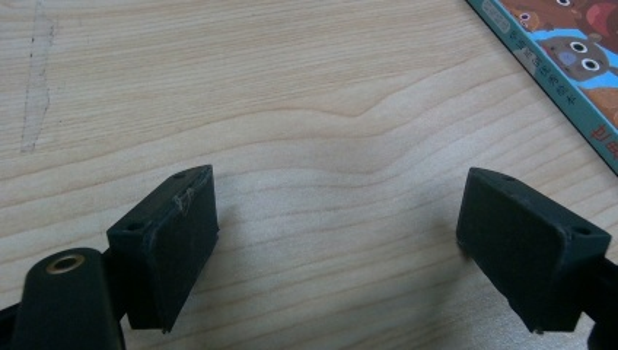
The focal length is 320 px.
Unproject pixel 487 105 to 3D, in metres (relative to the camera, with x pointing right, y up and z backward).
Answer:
(0.072, 0.028, -0.127)

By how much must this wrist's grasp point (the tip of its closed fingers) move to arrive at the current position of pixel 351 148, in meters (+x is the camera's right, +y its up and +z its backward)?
(0.006, 0.018, -0.004)

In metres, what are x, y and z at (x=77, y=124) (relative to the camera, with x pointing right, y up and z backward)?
(-0.090, 0.020, -0.123)

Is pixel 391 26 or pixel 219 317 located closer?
pixel 219 317

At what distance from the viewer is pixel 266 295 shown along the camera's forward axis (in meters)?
0.10

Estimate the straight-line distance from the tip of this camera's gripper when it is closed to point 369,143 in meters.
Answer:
0.02

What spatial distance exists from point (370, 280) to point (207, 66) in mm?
109

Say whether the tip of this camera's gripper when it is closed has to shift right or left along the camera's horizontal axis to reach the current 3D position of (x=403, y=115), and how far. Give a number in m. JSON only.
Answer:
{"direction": "right", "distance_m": 0.027}

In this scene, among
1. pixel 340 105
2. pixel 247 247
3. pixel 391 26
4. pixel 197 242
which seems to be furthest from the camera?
pixel 391 26

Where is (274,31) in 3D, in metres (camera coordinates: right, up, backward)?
(-0.016, 0.067, -0.146)

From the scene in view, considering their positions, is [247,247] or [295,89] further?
[295,89]

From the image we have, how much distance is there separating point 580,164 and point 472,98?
0.04m

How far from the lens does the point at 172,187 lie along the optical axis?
0.08 metres

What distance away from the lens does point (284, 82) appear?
13.2 cm

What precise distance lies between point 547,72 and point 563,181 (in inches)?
1.83

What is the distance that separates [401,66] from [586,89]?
0.07 m

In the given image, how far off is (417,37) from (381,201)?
0.09 m

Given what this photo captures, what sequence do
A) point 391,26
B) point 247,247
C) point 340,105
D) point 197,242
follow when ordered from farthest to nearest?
point 391,26, point 340,105, point 247,247, point 197,242

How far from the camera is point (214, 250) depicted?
3.98 inches

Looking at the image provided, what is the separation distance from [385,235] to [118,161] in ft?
0.32

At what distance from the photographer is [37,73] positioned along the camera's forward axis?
135 mm

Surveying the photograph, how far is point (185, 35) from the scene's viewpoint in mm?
145

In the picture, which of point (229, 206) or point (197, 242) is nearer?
point (197, 242)

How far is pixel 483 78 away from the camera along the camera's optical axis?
0.13 metres

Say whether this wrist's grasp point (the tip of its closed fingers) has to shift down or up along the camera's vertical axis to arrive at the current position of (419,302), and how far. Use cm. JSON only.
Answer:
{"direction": "down", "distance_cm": 3.0}

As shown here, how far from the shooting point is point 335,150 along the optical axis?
11.7 cm

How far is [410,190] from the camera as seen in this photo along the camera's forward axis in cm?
11.0
